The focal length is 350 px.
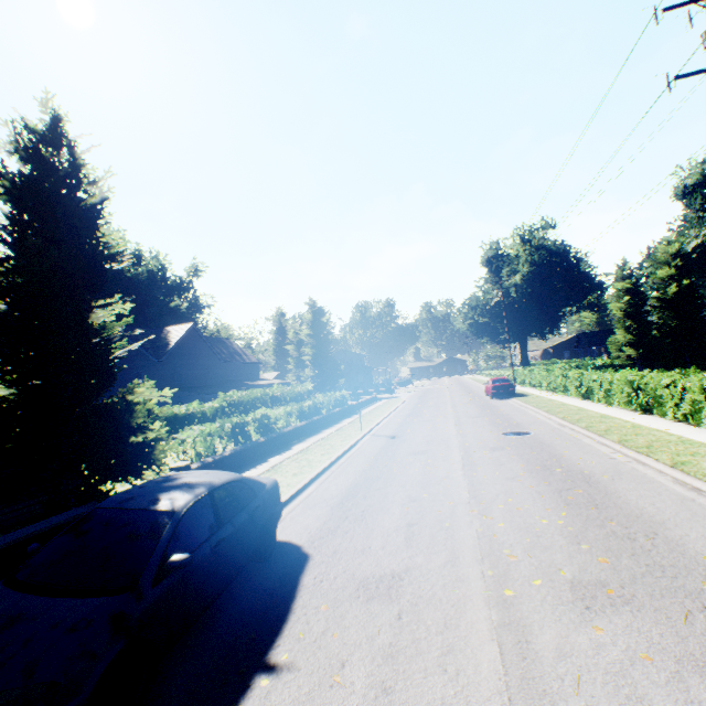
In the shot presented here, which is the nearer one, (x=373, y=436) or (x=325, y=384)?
(x=373, y=436)

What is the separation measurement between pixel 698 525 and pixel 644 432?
23.4 ft

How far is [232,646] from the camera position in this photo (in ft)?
13.4

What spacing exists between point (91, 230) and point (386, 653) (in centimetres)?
1080

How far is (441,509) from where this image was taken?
291 inches

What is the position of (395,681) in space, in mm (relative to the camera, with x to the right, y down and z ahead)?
(407, 3147, 3385)

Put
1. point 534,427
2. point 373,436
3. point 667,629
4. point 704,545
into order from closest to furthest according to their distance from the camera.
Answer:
point 667,629 → point 704,545 → point 534,427 → point 373,436

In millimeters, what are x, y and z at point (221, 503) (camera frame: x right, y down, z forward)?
(-1928, 2203, 5164)

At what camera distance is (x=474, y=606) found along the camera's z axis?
4.31m

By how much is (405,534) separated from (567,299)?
206ft

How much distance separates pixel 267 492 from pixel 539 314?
2215 inches

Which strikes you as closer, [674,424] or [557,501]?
[557,501]

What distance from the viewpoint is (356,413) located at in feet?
93.2

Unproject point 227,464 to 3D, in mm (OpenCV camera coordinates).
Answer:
(-4370, 3908, 12320)

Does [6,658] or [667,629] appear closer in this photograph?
[6,658]

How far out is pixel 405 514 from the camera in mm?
7316

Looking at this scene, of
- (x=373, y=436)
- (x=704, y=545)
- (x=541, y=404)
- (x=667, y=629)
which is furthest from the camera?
(x=541, y=404)

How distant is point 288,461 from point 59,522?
7120 millimetres

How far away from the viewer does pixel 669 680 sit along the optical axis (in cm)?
309

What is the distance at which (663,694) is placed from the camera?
297 centimetres

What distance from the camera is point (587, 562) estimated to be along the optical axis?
4969 mm

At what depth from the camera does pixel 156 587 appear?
3709 millimetres

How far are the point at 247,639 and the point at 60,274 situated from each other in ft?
29.8
